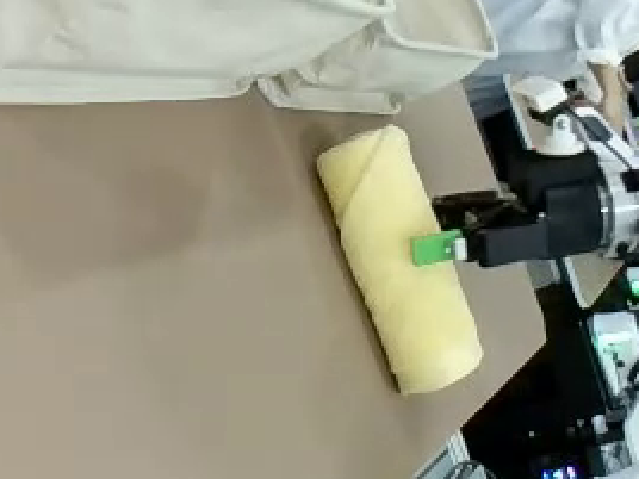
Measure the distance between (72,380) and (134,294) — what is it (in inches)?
2.89

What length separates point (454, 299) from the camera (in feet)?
2.22

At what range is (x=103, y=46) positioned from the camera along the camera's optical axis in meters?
0.41

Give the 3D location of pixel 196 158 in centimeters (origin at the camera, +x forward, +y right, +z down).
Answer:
(55.9, -8.0, -5.3)

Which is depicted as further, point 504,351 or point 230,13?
point 504,351

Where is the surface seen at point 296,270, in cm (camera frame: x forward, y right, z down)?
(62.4, -1.6, 2.2)

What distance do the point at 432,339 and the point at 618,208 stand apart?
0.18 m

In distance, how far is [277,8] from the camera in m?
0.46

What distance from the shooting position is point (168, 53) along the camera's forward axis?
45.8 centimetres

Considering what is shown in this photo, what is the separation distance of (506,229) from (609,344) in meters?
1.54

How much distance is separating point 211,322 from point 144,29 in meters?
0.19

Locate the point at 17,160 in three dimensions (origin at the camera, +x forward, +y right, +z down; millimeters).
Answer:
(419, -152, -41)

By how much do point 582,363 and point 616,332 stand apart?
115mm

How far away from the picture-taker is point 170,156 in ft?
1.76

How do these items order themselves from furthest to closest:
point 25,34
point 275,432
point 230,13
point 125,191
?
1. point 275,432
2. point 125,191
3. point 230,13
4. point 25,34

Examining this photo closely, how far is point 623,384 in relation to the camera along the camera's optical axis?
81.60 inches

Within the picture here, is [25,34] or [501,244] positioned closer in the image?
[25,34]

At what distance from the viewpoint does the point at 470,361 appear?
67.4 cm

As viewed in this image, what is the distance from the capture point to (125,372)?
17.20 inches

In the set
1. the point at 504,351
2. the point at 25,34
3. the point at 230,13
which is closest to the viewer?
the point at 25,34

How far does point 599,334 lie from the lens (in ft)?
6.72

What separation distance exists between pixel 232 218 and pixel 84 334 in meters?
0.17
